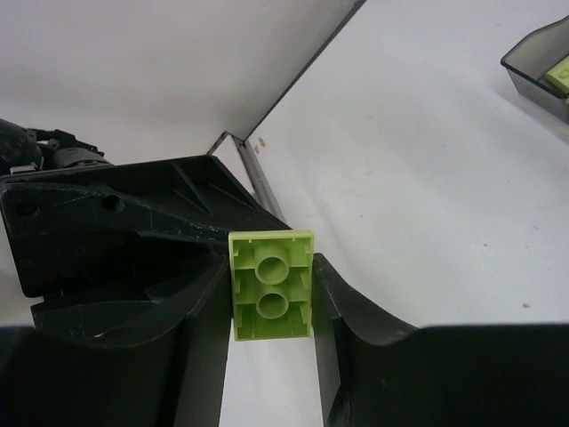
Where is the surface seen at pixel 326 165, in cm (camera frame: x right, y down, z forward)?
(6.5, -8.1, 57.0)

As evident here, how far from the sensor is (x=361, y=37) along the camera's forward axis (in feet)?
1.94

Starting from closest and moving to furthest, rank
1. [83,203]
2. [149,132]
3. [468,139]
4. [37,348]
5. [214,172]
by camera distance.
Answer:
[37,348] < [83,203] < [214,172] < [468,139] < [149,132]

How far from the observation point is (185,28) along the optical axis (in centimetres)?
62.3

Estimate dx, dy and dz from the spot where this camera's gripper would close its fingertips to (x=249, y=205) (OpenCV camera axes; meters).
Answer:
(-0.014, -0.025, 0.030)

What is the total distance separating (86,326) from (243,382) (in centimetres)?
45.5

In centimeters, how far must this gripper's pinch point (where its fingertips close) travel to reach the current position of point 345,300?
6.1

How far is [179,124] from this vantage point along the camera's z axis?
2.476ft

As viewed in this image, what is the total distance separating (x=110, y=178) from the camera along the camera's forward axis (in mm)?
169

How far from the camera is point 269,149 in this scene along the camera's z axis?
0.68 metres

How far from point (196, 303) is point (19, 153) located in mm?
187

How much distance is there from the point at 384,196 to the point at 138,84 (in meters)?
0.50

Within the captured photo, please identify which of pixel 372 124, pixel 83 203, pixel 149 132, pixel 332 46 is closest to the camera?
pixel 83 203

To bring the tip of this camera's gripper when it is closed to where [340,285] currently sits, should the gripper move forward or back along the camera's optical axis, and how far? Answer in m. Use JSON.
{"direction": "back", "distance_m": 0.044}

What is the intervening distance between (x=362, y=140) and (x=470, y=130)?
154 mm

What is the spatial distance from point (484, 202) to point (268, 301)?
13.63 inches

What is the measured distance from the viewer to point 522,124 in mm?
386

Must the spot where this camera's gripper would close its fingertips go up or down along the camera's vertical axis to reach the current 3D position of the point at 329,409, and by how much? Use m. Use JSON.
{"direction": "down", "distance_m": 0.030}

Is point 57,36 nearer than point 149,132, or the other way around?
point 57,36

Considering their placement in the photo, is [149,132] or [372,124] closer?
[372,124]

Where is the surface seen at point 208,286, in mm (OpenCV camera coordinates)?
(-23, 21, 104)

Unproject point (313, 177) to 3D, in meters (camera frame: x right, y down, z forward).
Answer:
(0.045, -0.064, 0.582)

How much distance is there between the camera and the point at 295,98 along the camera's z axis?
0.67 m

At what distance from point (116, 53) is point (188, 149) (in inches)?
9.94

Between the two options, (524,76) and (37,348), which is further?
(524,76)

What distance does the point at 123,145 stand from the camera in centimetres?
74.1

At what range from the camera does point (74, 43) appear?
571 millimetres
